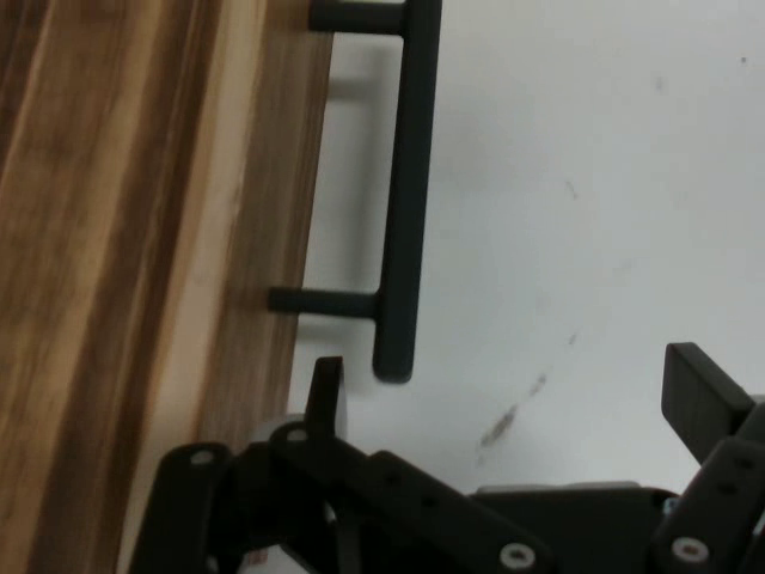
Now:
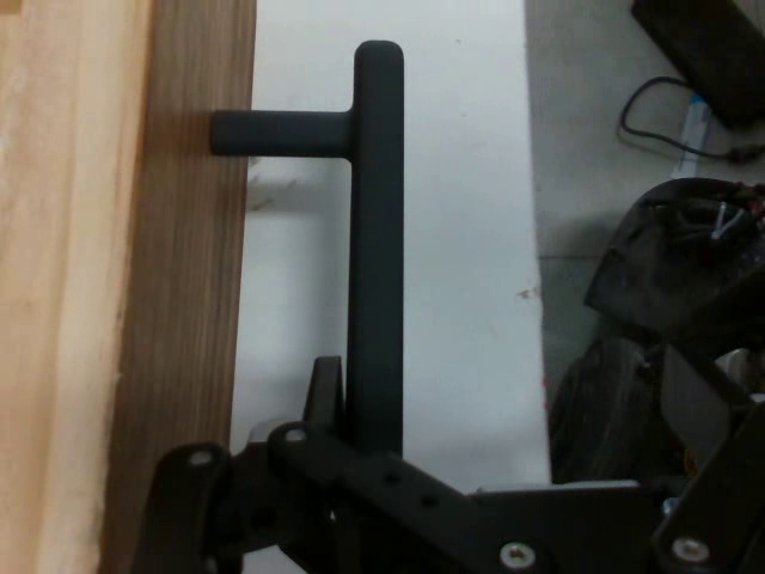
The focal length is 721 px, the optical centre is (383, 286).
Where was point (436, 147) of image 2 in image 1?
out of view
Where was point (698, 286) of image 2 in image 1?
out of view
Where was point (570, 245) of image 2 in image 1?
out of view
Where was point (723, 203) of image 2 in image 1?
out of view
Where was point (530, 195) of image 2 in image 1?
out of view
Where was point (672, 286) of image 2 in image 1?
out of view
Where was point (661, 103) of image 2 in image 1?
out of view
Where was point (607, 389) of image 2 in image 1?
out of view
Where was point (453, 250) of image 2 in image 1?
out of view
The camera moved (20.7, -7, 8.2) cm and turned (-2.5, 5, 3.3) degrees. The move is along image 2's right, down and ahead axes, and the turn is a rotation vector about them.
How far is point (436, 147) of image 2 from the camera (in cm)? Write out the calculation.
Match in image 1: out of view, so can't triangulate
Depth by eye ≈ 27.2 cm
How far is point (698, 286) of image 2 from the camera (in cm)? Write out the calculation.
Match in image 1: out of view, so can't triangulate
Depth by eye ≈ 66.3 cm
